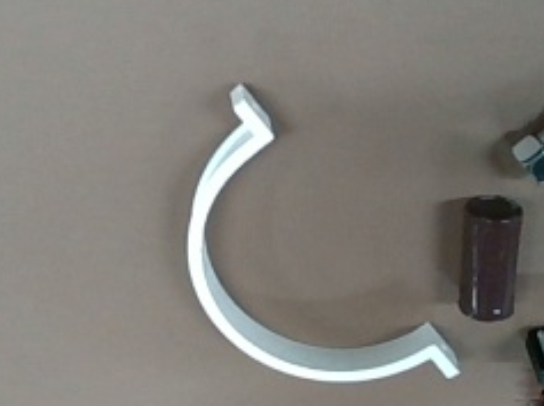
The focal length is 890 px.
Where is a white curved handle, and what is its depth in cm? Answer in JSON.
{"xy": [421, 347], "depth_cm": 48.7}
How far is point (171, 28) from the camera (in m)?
0.436
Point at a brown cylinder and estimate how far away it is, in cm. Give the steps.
Pixel: (492, 216)
Opposite edges: (486, 320), (494, 197)
Apparent size = √((494 - 486)² + (320 - 197)²) = 123 px
True size ≈ 6.6 cm
Depth = focal length × true size / apparent size = 890 × 6.6 / 123 = 47.8 cm
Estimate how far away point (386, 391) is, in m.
0.525
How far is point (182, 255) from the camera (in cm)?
49.0
